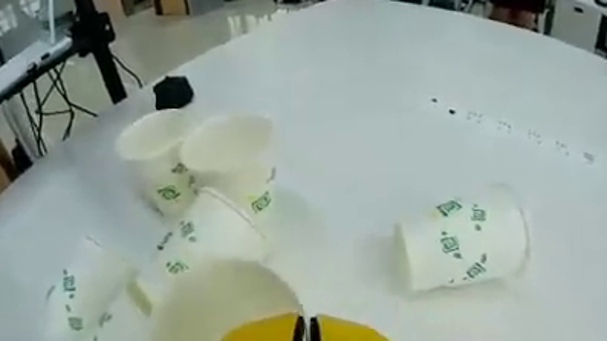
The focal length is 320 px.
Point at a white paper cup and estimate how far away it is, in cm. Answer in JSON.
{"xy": [227, 155], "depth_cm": 22.6}
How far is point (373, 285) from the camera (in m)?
0.222
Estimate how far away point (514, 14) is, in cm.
166.8
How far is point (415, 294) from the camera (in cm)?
21.0
